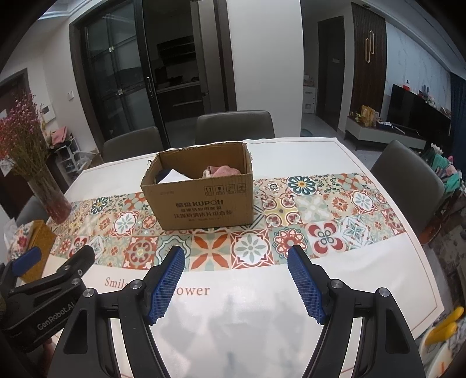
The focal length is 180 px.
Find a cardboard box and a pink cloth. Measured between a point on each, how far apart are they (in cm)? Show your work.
Cardboard box: at (207, 202), depth: about 37.5 cm
Pink cloth: at (217, 171), depth: about 42.9 cm
Offset across the image: about 7.7 cm
Depth offset = 42.9 - 37.5 = 5.4 cm
Total distance = sqrt(offset across the image^2 + depth offset^2) = sqrt(7.7^2 + 5.4^2) = 9.4 cm
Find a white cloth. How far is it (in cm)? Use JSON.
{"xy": [251, 326], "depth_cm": 26.8}
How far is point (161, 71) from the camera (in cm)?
286.0
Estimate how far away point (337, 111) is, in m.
2.467
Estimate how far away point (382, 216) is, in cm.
40.5
